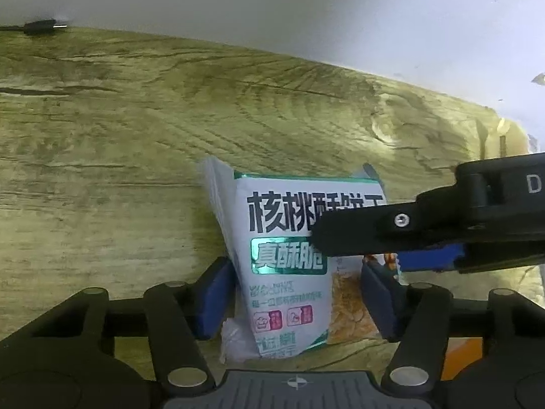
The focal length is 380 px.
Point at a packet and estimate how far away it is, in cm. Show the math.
Location: (298, 301)
Edges: (283, 356), (294, 177)
Apparent size = √((294 − 283)² + (356 − 177)²) = 179 px
Actual size ≈ 7.2 cm
Depth = focal length × actual size ÷ apparent size = 380 × 7.2 ÷ 179 = 15.3 cm
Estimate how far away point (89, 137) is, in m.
0.16
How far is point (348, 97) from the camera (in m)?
0.25
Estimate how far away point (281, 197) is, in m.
0.14
